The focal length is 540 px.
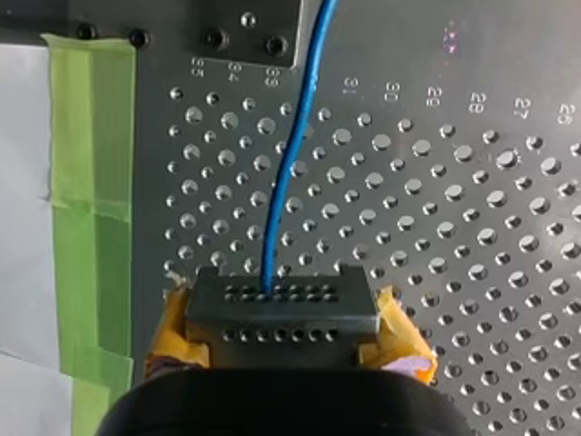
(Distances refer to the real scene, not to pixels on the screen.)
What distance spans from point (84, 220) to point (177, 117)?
0.291 feet

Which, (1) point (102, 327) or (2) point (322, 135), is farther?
(1) point (102, 327)

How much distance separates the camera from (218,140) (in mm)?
294

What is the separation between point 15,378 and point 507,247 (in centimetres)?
33.0

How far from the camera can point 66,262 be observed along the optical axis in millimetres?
335

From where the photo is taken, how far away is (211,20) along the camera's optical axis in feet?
0.898

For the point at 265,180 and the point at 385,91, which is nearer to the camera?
the point at 385,91

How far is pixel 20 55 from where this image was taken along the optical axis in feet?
0.986

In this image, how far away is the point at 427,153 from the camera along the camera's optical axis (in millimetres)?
276

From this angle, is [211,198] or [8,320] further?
[8,320]

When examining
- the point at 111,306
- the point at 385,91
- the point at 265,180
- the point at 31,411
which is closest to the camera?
the point at 385,91

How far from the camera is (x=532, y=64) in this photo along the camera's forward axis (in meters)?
0.256

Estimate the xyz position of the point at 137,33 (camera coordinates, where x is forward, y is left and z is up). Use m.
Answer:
(0.284, 0.079, 0.095)

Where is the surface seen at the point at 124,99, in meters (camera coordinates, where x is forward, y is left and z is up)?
(0.297, 0.090, 0.065)

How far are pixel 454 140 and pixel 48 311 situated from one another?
0.882ft

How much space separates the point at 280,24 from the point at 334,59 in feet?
0.102

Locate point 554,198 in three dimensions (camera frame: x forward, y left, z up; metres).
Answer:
(0.272, -0.128, 0.009)

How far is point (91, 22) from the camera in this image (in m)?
0.287

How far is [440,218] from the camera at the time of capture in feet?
0.932

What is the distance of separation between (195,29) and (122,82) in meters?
0.050

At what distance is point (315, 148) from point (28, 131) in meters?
0.167

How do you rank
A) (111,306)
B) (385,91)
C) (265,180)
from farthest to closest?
1. (111,306)
2. (265,180)
3. (385,91)

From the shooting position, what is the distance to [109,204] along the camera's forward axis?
317mm
